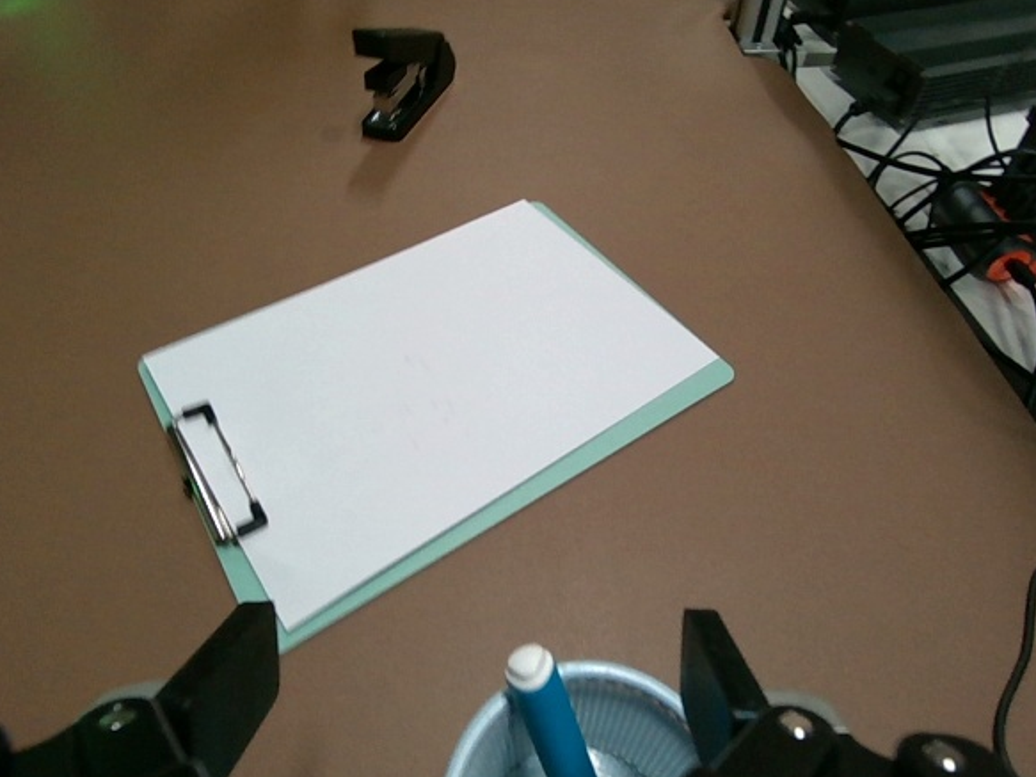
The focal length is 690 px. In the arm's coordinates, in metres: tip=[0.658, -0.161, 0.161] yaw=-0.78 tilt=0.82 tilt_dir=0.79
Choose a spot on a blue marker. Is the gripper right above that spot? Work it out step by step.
Blue marker: at (537, 688)
Spot straight below the gripper: (497, 700)
Error right in the picture ≈ 0.012 m
Error up in the picture ≈ -0.002 m
Picture right, in the arm's axes = (cos(yaw), sin(yaw)) = (cos(-0.78), sin(-0.78)) = (0.711, -0.703)
Picture up, in the arm's axes = (-sin(yaw), cos(yaw)) = (0.703, 0.711)
Move = error right × picture right + error up × picture up = 0.012 × (0.711, -0.703) + (-0.002) × (0.703, 0.711) = (0.007, -0.010) m
New position = tip + move = (0.658, -0.161) + (0.007, -0.010) = (0.665, -0.171) m
Length of the move = √(0.007² + (-0.010)²) = 0.012 m
Lined up (within 0.02 m)? 0.012 < 0.02, so yes
